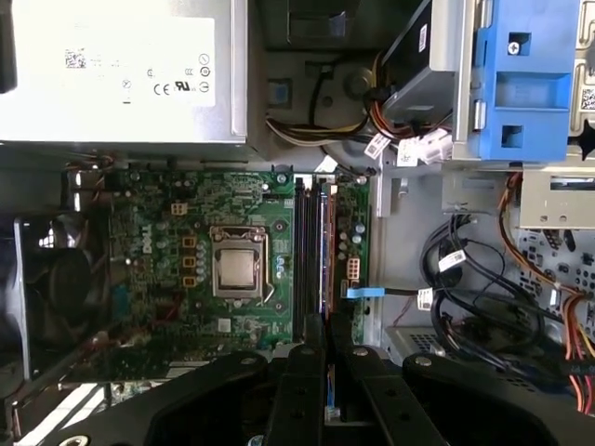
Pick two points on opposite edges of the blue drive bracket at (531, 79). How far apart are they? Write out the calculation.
Real span ≈ 4.5 cm
Opposite edges: (474, 74), (572, 84)
Apparent span = √((572 − 474)² + (84 − 74)²) = 99 px
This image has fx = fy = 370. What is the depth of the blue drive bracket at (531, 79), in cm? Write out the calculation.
Distance = focal length × real span / apparent span = 370 × 4.5 / 99 = 16.8 cm
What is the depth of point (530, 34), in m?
0.172
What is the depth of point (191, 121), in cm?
18.6
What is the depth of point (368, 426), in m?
0.085
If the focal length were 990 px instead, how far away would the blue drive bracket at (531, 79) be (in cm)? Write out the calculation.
Distance = focal length × real span / apparent span = 990 × 4.5 / 99 = 45.0 cm
